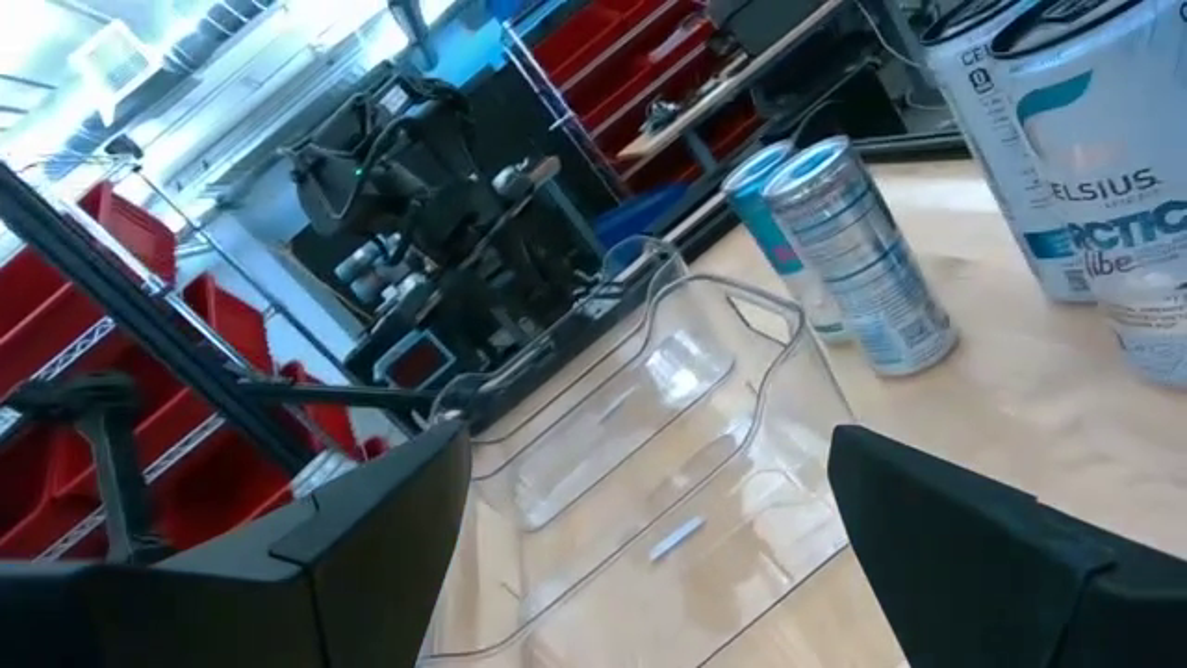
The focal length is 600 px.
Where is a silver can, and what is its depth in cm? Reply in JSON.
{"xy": [822, 195], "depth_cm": 30.6}
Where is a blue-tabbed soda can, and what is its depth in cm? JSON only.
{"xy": [748, 179], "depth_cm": 37.7}
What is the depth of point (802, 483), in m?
0.333
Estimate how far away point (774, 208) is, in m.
0.327
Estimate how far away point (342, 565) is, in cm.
6.3
